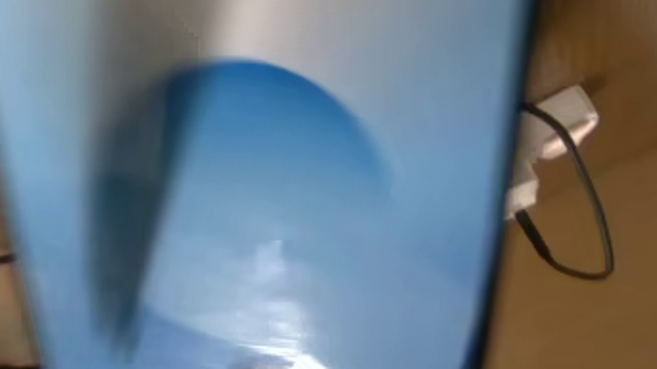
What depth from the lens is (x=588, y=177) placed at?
819 millimetres

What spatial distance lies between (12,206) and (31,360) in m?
0.32

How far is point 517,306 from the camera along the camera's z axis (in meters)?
0.83

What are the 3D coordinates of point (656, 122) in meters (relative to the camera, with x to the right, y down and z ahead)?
(0.336, -0.064, 0.680)

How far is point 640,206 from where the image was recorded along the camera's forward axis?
82.0 cm

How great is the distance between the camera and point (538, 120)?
44.4 cm

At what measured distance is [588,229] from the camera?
2.721 ft

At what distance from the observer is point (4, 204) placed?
26.4 cm

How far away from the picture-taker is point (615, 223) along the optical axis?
823 mm

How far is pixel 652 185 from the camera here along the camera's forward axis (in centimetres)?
82.4

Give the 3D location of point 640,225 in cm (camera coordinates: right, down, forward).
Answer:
(38.7, 5.3, 81.3)

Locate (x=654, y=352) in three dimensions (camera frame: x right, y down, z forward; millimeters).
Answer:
(386, 202, 768)

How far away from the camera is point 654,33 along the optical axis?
41.6 cm
